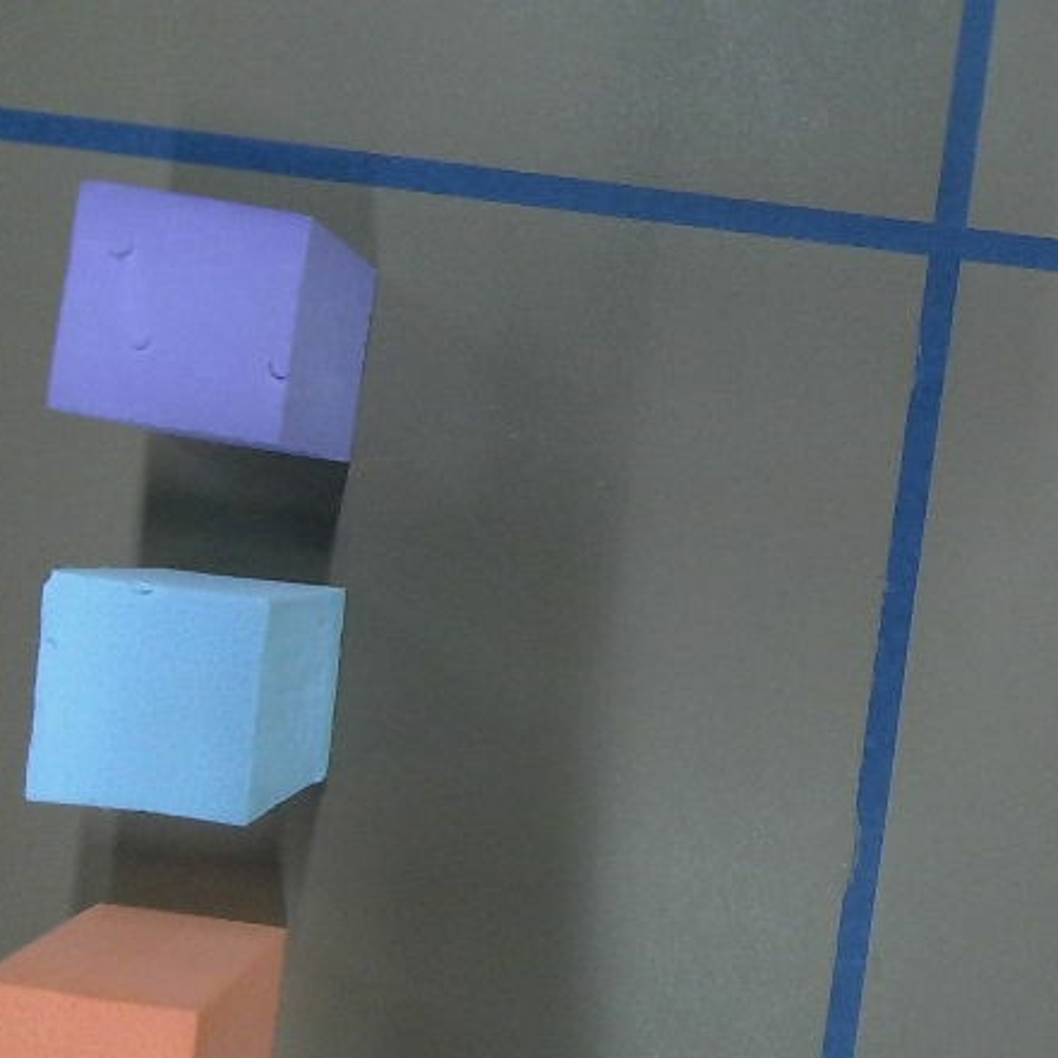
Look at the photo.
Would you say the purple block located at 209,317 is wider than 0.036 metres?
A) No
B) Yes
B) Yes

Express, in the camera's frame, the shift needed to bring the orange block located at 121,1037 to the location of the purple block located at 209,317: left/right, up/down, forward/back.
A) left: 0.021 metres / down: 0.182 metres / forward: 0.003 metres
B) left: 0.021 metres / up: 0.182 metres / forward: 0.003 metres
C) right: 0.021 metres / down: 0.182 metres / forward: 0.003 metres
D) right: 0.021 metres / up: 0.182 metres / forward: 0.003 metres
D) right: 0.021 metres / up: 0.182 metres / forward: 0.003 metres

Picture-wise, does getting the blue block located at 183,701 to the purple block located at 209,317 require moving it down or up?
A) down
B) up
B) up

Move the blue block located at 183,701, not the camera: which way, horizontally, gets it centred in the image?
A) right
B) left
A) right

